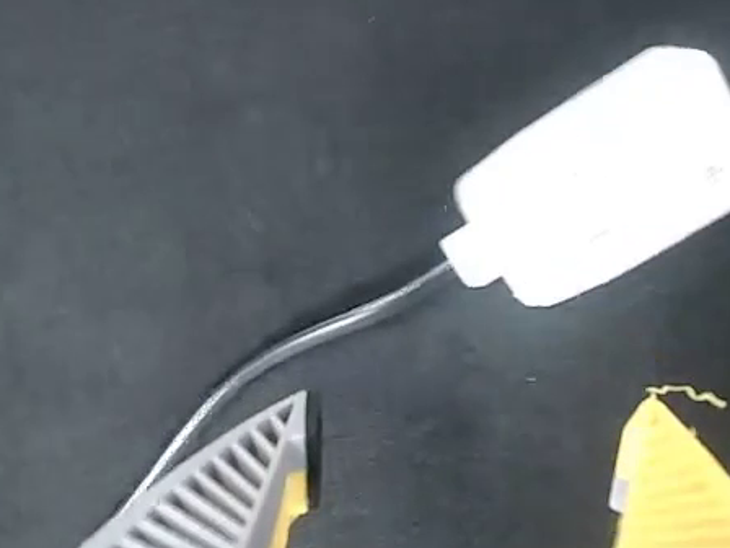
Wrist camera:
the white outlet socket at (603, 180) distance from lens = 133 millimeters
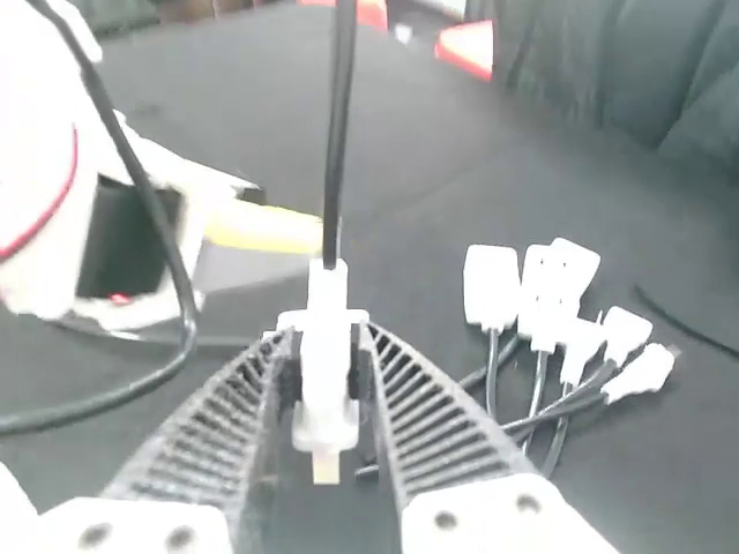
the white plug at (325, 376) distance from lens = 121 millimeters
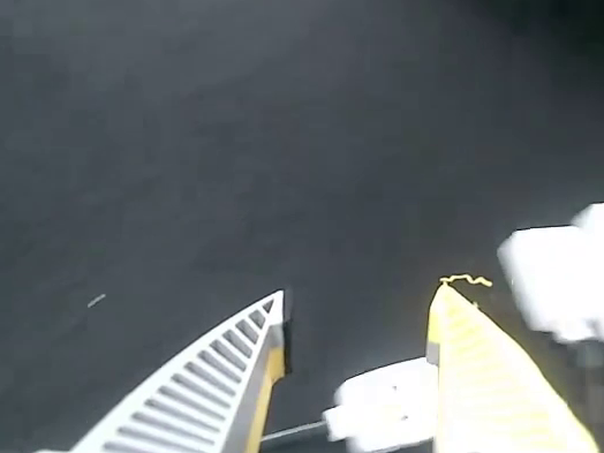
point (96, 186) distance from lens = 244 millimeters
